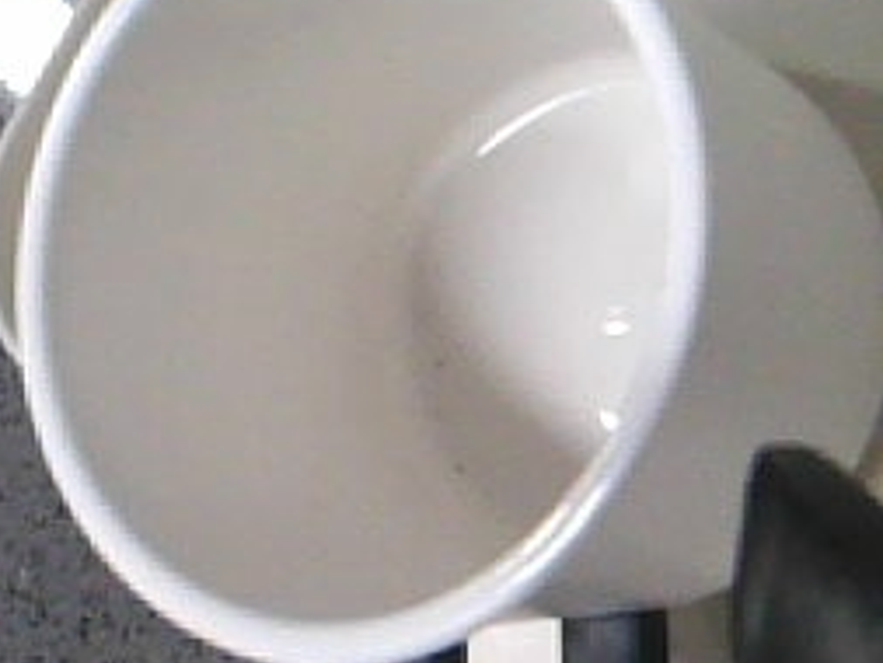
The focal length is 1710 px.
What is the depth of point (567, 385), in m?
0.273
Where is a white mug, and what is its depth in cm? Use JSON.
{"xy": [441, 266], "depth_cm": 29.2}
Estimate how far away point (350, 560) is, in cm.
22.3
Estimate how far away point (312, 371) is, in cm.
26.5
